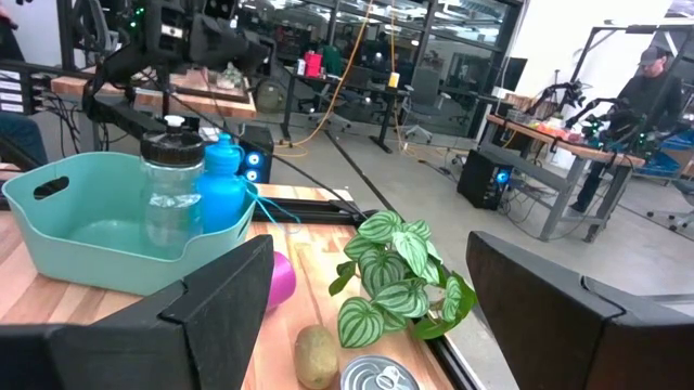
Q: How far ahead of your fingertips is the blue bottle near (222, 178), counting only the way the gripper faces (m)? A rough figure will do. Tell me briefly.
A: 0.36 m.
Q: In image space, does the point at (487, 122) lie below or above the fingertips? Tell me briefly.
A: The point at (487, 122) appears above the fingertips in the image.
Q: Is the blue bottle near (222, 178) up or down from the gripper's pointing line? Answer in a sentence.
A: It's down in the gripper's frame.
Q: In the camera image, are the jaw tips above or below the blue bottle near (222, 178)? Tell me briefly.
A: The jaw tips appear below the blue bottle near (222, 178) in the camera image.
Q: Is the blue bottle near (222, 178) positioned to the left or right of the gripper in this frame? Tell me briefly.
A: Should be left.
